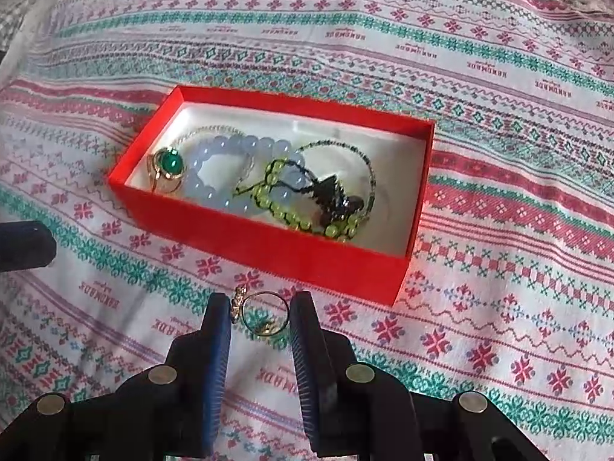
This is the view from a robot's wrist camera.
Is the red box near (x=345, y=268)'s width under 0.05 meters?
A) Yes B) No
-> B) No
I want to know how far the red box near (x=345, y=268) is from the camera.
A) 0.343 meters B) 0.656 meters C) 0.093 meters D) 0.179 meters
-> D) 0.179 meters
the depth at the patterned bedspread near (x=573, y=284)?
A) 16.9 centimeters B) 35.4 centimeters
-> A) 16.9 centimeters
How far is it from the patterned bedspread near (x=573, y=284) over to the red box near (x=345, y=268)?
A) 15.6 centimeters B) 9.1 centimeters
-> A) 15.6 centimeters
